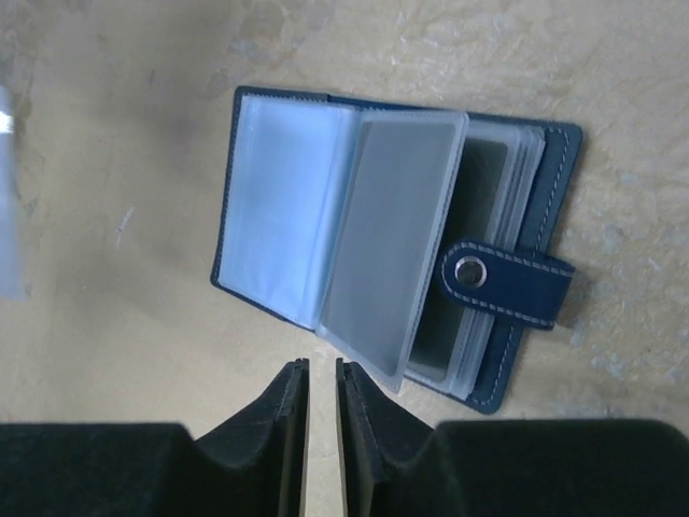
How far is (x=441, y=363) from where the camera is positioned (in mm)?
167

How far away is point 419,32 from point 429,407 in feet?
0.483

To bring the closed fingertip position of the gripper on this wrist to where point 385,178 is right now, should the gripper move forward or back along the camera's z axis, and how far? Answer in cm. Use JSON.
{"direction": "forward", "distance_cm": 2.3}

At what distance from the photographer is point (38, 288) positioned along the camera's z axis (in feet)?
1.247

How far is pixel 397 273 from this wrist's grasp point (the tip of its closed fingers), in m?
0.037

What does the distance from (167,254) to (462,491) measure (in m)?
0.272

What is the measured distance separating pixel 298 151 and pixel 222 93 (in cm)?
7.4

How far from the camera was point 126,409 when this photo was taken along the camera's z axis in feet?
1.017

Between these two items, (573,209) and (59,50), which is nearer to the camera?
(573,209)

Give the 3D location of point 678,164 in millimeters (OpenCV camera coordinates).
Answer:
(98, -28, 139)

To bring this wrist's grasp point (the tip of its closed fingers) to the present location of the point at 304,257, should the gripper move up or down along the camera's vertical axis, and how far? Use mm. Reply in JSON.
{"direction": "up", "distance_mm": 28}

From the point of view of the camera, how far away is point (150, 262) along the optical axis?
290mm

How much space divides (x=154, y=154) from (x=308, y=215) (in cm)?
13.6

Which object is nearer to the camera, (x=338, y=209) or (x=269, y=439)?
(x=269, y=439)

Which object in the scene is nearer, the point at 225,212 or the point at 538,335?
the point at 538,335

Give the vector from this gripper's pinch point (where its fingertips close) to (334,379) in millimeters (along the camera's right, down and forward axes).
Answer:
(2, 27, 64)

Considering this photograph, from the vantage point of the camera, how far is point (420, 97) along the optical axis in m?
0.184

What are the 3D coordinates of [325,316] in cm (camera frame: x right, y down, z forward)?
(-0.8, 2.4, 19.7)

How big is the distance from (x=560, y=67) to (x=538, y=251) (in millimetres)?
61

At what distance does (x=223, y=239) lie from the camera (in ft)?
0.791

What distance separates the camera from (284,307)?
0.214 metres

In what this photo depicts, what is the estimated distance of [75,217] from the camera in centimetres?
34.2

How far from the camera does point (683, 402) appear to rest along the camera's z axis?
0.458 ft

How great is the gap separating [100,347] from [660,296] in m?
0.332

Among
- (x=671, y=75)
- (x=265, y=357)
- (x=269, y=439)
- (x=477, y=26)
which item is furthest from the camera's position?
(x=265, y=357)

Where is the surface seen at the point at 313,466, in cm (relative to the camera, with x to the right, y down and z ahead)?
(-1.5, 9.9, 22.0)

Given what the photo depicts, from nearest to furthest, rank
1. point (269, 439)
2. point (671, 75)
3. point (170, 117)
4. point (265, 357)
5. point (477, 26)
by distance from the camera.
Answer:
point (269, 439), point (671, 75), point (477, 26), point (265, 357), point (170, 117)
